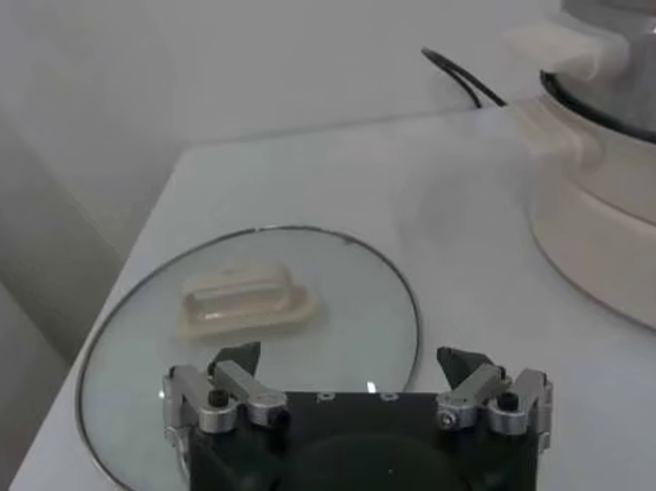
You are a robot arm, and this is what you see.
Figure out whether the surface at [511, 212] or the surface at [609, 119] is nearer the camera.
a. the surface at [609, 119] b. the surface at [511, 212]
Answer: a
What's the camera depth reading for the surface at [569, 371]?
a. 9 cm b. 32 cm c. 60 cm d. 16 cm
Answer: b
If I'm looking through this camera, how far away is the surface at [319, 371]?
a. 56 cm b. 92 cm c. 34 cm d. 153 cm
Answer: c
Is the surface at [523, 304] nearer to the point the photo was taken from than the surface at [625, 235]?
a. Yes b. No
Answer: b
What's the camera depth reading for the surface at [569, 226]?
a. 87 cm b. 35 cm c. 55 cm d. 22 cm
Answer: b
